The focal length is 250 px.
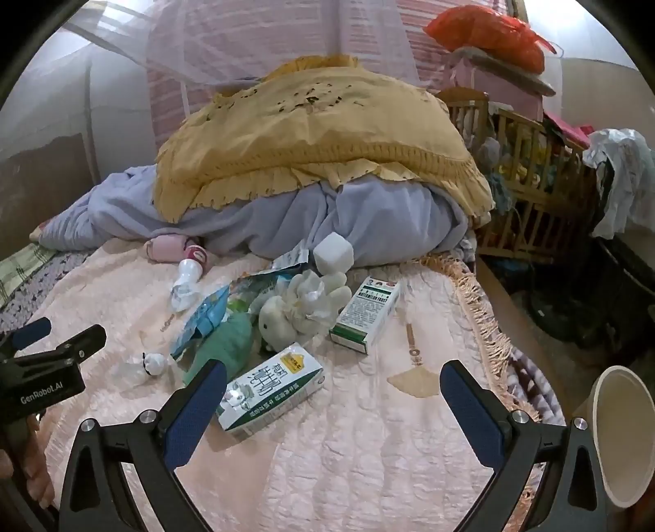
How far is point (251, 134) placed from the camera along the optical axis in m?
0.358

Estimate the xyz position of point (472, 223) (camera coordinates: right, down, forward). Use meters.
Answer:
(0.289, -0.135, 0.440)

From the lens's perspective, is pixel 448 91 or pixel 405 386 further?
pixel 448 91

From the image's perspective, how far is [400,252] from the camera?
36.5cm

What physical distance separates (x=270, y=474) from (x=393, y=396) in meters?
0.148

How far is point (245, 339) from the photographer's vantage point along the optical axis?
291mm

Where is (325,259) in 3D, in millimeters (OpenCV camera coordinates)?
(-4, -34, 288)

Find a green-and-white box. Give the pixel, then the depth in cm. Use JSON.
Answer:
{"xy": [365, 313], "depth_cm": 30.2}

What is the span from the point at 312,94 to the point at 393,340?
434mm

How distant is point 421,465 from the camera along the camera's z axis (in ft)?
0.569

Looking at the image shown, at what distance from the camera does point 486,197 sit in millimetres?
349

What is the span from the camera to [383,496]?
6.15 inches

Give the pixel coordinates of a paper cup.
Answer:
(622,438)

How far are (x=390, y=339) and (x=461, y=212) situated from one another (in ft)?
0.756

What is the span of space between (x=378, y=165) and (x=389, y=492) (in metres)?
0.387

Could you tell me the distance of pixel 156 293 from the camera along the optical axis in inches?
15.47

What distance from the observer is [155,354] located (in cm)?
27.3

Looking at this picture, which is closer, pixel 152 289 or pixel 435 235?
pixel 435 235

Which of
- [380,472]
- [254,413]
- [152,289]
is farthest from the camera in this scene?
[152,289]
